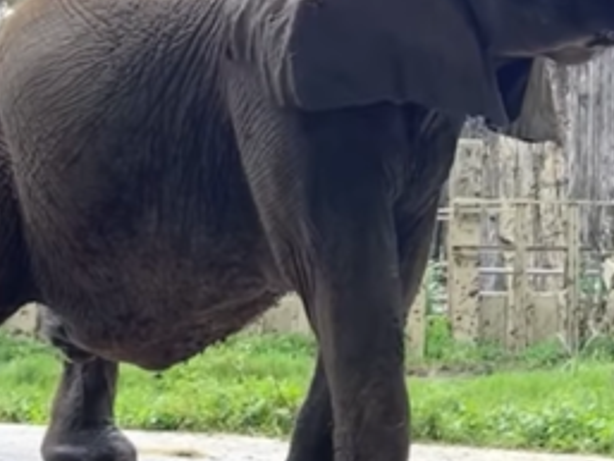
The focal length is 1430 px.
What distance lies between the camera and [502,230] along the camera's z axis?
15.5 meters

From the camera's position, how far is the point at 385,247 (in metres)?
4.16

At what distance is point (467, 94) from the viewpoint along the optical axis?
3975 mm

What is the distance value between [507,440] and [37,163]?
357 centimetres

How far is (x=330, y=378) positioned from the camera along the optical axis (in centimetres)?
418

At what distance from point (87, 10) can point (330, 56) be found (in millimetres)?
1408

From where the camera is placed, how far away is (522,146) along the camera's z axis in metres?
17.5

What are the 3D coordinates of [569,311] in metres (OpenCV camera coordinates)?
(2.59, 0.81, 13.97)

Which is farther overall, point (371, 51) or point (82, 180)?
point (82, 180)

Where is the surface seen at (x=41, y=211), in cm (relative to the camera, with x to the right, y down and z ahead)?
(-92, -7, 508)

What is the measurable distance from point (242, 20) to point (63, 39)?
0.96 m

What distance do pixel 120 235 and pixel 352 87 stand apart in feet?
3.98

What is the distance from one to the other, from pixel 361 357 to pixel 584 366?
8442 mm

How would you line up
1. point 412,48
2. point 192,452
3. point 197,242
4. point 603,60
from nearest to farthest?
point 412,48, point 197,242, point 192,452, point 603,60

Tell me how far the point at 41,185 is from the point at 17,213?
328 millimetres

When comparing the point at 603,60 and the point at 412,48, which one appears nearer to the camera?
the point at 412,48

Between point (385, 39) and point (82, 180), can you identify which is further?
point (82, 180)

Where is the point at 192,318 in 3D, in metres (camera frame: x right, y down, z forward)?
(-0.39, 0.30, 4.91)

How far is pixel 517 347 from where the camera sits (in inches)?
550

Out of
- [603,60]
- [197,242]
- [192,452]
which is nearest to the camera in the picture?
[197,242]

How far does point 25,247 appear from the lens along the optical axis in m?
5.31

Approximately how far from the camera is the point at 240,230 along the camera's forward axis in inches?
183

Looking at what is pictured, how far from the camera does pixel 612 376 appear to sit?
11474 millimetres
